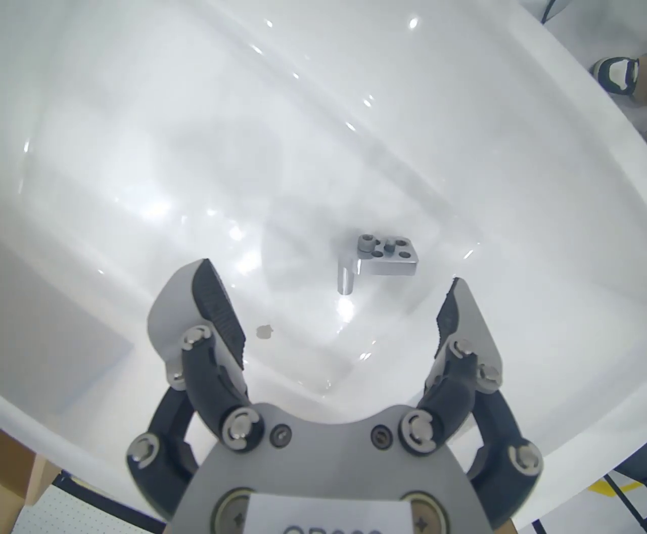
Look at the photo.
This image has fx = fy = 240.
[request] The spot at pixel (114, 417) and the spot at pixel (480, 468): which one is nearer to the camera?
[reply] spot at pixel (480, 468)
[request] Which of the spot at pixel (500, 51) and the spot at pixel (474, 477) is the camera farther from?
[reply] spot at pixel (500, 51)
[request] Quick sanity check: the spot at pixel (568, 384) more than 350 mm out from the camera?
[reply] no
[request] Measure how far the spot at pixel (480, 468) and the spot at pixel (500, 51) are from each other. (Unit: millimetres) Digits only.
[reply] 174
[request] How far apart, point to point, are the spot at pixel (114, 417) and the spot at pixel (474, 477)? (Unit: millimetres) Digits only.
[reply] 291
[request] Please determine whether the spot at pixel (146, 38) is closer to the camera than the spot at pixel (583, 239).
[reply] yes
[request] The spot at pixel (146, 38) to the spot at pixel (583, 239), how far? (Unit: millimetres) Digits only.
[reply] 274
